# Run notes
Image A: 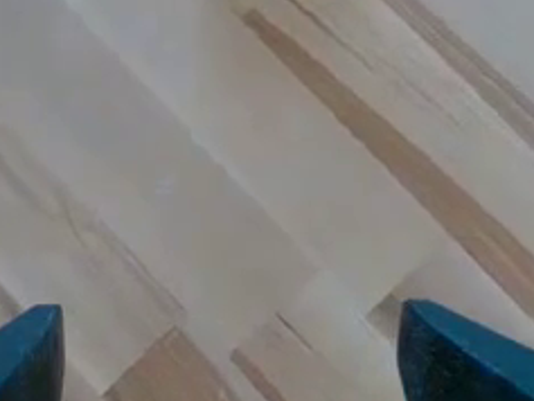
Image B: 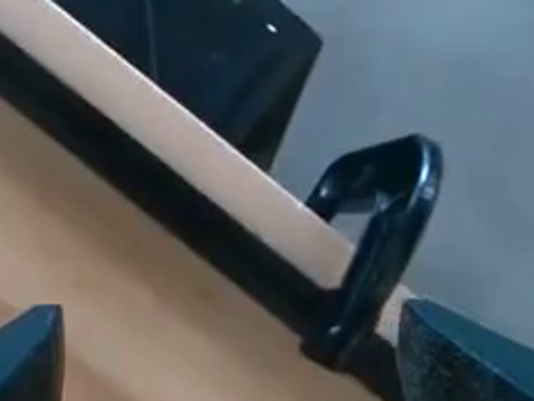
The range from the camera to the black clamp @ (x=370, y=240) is 29.4 cm.
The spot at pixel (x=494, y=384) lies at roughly 8.4 cm from the camera.
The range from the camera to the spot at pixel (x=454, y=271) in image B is 123.9 cm.
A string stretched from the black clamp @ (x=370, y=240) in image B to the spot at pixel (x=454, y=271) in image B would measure 98.5 cm.
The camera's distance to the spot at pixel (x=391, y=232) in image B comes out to 28.2 cm.
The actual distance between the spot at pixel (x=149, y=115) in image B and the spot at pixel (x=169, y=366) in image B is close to 10.5 cm.
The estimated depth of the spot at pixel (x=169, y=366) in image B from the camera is 30.6 cm.
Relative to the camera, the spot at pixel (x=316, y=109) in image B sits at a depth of 120.8 cm.
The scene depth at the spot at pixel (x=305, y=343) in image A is 27.3 cm.
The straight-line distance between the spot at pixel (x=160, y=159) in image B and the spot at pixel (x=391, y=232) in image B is 9.5 cm.
